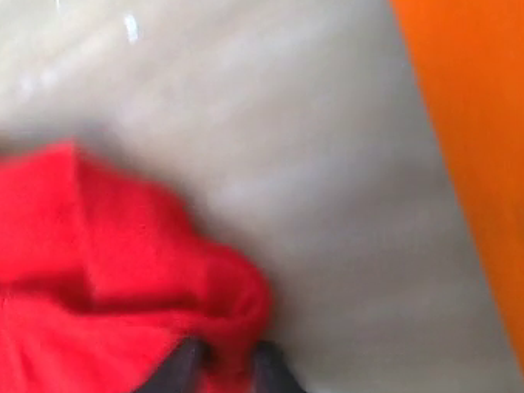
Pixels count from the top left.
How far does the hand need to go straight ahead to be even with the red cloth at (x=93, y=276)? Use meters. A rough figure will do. That'd be 0.02 m.
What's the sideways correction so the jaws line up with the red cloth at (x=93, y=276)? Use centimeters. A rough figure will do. 4 cm left.
